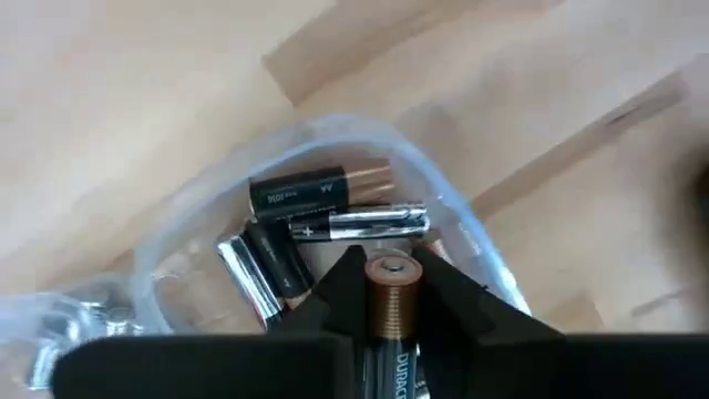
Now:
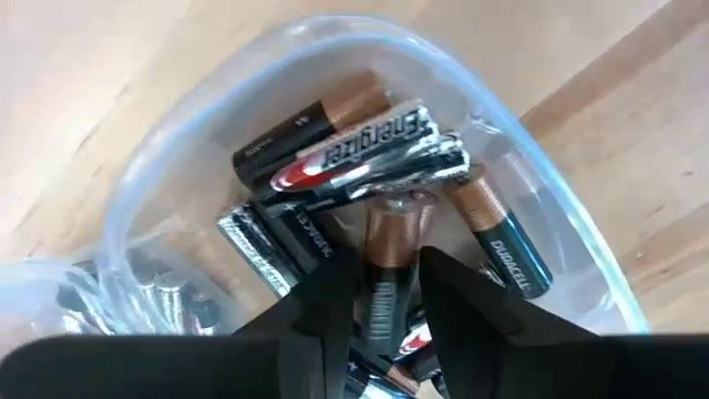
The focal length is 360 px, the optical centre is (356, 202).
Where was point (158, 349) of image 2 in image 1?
on the gripper
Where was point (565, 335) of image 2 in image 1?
on the gripper
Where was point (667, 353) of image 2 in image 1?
on the gripper
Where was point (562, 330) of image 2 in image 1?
on the gripper
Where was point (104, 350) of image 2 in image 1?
on the gripper
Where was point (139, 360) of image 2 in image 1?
on the gripper
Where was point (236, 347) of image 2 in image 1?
on the gripper
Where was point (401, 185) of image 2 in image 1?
moved
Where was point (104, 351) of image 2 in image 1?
on the gripper
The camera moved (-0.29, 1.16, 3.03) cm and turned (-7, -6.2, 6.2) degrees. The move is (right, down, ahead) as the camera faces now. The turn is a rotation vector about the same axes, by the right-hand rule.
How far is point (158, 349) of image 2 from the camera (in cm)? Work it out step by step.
In image 1: it moves with the camera, so can't triangulate
Depth ≈ 3.5 cm
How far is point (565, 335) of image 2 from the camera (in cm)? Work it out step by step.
In image 1: it moves with the camera, so can't triangulate
Depth ≈ 5.7 cm
